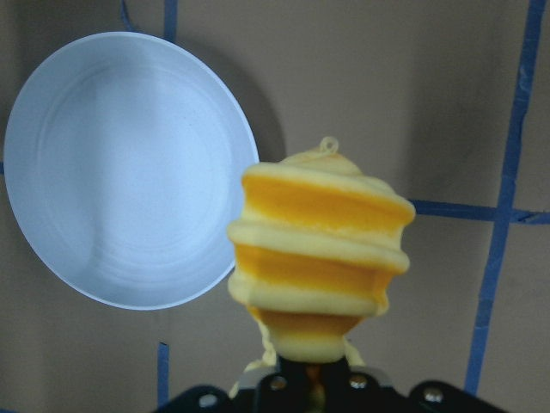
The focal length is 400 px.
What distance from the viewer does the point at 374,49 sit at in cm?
27.0

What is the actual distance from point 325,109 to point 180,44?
116mm

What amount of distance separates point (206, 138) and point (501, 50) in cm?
20.8

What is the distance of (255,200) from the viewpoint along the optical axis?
0.125 metres

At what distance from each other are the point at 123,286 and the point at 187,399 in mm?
235

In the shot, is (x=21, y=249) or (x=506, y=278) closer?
(x=506, y=278)

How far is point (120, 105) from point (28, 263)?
167 mm

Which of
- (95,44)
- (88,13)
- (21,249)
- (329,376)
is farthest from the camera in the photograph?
(21,249)

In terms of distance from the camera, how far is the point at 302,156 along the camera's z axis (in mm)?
142

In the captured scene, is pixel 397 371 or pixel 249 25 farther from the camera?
pixel 397 371

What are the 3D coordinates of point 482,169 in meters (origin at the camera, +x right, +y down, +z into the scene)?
(0.139, -0.024, 0.272)

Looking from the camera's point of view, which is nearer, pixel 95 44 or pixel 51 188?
pixel 95 44

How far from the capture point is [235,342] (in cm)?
32.6

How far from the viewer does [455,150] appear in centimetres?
27.3

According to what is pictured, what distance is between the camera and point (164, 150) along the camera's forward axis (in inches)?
11.90

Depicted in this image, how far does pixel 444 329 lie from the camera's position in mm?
297

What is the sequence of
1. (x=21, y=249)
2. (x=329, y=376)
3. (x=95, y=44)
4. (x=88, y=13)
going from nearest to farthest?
(x=329, y=376), (x=95, y=44), (x=88, y=13), (x=21, y=249)

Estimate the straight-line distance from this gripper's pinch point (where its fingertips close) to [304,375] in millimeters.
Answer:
40

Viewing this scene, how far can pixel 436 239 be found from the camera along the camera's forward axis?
286mm

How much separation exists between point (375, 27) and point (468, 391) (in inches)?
10.87

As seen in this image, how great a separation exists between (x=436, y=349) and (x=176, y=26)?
1.012ft

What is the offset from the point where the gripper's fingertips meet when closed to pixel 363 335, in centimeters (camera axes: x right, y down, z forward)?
(5.4, 4.2, 14.8)

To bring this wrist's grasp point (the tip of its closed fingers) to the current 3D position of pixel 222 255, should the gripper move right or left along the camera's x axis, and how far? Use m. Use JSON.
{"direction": "left", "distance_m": 0.054}

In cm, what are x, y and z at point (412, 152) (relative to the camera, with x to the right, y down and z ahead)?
(9.2, -3.6, 27.8)

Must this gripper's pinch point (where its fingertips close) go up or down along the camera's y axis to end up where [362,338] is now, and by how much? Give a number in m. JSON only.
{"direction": "down", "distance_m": 0.045}

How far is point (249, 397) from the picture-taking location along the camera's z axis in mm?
113

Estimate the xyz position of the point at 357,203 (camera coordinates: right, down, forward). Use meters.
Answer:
(0.023, 0.000, 0.119)
